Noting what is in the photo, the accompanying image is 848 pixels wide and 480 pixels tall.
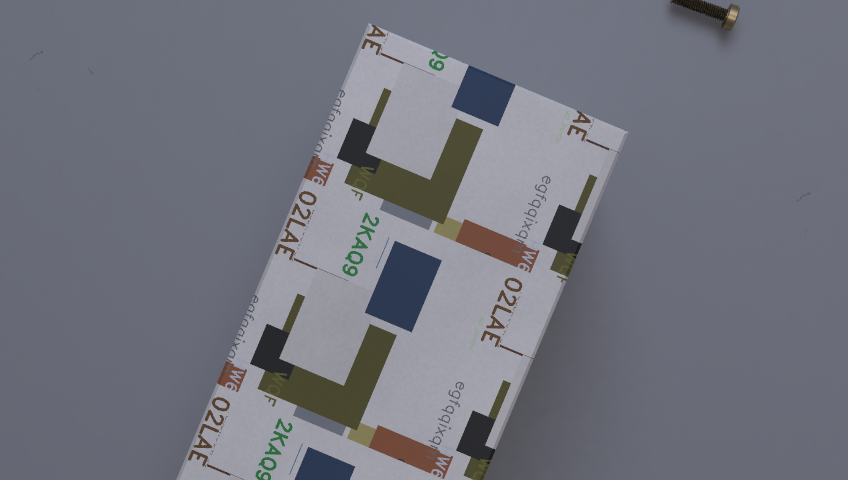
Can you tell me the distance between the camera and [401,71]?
0.352m

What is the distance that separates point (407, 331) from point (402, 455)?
1.16 inches

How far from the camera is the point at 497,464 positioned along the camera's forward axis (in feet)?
1.406

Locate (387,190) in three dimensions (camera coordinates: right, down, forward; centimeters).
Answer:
(-0.9, -1.2, 35.2)

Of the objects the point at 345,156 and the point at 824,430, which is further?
the point at 824,430

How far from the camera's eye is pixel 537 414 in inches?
16.88

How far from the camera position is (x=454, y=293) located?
35.1 centimetres

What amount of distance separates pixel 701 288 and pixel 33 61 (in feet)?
0.671

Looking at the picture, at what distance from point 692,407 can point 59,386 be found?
183mm

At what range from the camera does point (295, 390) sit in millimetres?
351

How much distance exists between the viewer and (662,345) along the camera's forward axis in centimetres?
42.9

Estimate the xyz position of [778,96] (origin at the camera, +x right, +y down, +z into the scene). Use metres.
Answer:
(0.103, -0.042, 0.430)

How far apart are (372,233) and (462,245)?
0.071 ft

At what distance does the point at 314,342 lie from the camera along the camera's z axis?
0.351m

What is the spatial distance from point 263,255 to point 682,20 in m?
0.139

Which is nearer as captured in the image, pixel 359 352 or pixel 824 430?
pixel 359 352

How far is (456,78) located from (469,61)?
0.260 feet

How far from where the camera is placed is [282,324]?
0.351 metres

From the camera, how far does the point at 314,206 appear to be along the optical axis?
0.352m

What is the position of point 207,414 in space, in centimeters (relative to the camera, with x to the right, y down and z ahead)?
(-5.1, 4.1, 35.1)

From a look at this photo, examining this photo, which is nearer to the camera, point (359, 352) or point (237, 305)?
point (359, 352)
